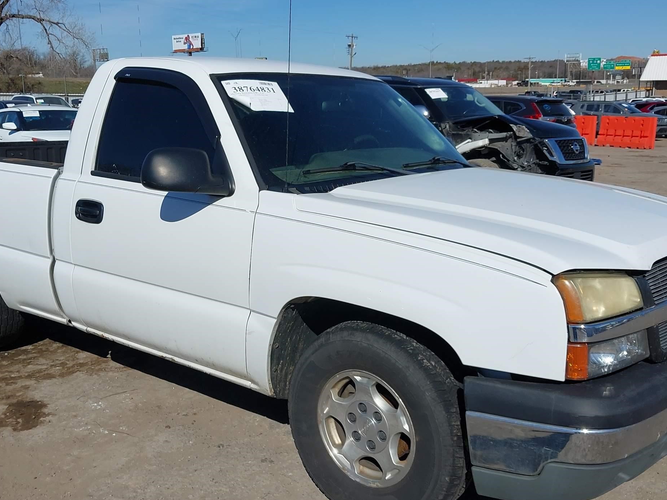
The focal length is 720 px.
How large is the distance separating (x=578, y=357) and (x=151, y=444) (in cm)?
232

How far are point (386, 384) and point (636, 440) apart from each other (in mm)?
919

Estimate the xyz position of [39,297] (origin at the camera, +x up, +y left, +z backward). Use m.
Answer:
(-0.28, 1.77, -4.32)

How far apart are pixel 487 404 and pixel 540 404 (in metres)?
0.18

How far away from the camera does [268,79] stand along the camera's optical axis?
12.6 feet

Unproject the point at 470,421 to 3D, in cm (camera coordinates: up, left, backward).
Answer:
(-63, -50, -266)

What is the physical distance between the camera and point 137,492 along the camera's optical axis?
3396 mm

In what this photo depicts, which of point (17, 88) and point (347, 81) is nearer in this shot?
point (347, 81)

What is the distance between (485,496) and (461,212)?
1.34 metres

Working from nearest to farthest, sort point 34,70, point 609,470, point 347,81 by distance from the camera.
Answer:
1. point 609,470
2. point 347,81
3. point 34,70

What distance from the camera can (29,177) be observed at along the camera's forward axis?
167 inches

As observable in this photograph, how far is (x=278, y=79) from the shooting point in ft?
12.8

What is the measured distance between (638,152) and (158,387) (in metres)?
23.0

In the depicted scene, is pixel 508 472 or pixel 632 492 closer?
pixel 508 472

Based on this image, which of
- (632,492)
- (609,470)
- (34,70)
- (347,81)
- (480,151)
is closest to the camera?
(609,470)

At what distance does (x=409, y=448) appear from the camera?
9.77 feet

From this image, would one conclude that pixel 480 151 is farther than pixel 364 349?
Yes

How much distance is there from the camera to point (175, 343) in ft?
12.0

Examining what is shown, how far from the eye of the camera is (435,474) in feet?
9.25

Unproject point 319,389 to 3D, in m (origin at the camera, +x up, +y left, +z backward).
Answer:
(-0.60, 0.06, -3.15)

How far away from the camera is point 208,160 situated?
3.31 meters

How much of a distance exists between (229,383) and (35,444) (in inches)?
50.3

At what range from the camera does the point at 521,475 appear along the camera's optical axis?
2645 mm
